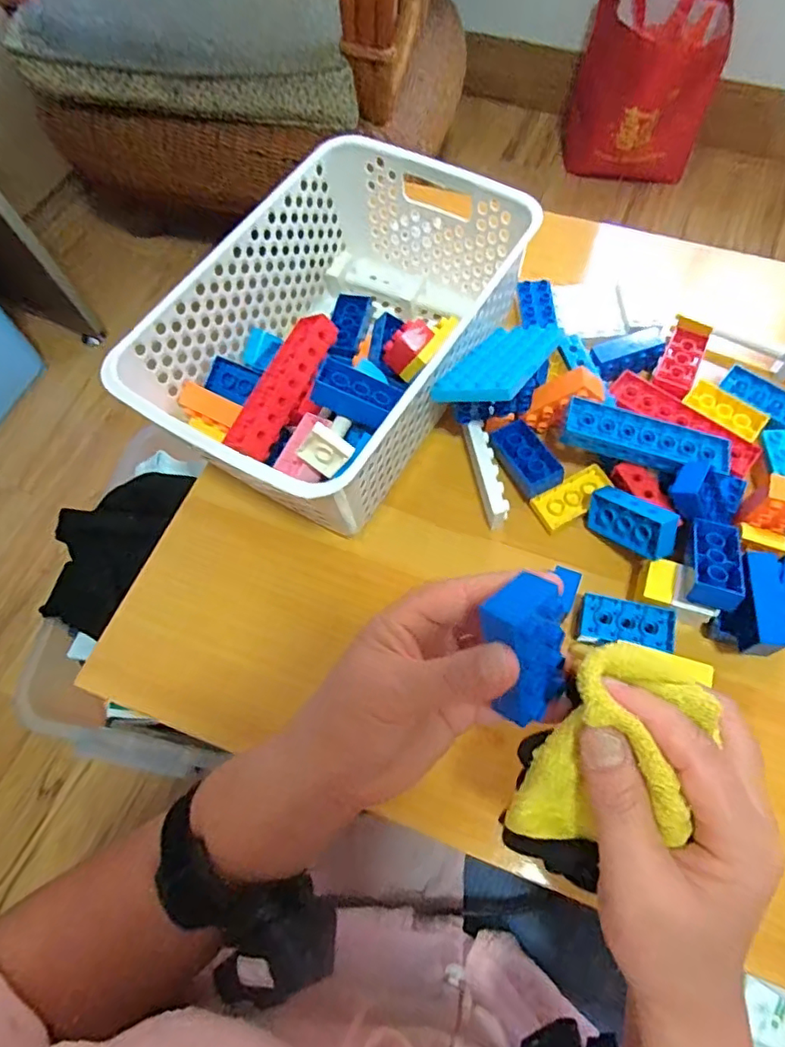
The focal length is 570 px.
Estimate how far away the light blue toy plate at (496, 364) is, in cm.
45.1
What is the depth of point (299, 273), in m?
0.412
